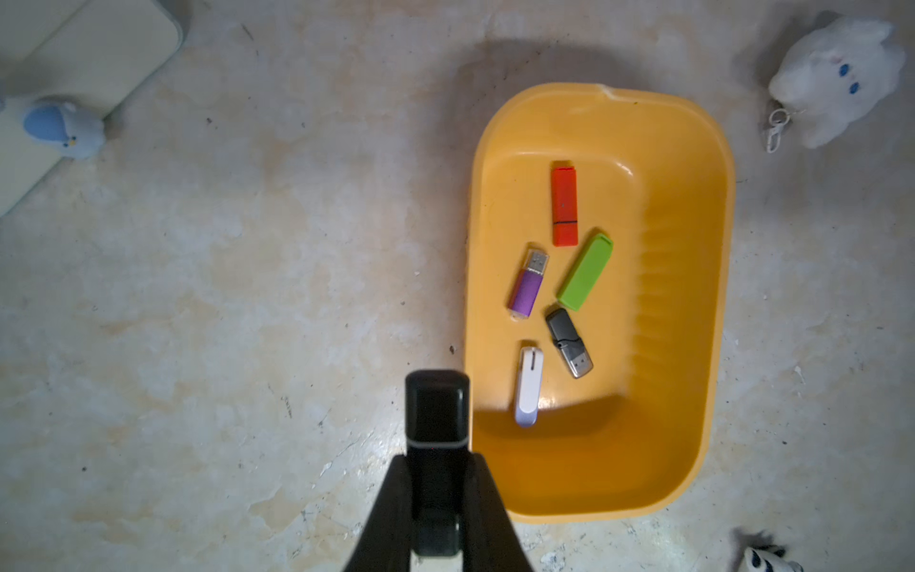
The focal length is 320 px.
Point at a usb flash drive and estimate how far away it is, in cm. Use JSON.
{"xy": [532, 275], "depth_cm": 24.4}
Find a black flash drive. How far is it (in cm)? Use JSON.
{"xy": [564, 332], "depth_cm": 25.1}
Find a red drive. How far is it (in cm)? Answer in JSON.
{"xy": [564, 173], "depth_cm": 24.2}
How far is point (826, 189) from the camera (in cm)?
27.7
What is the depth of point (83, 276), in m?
0.22
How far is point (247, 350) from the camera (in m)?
0.23
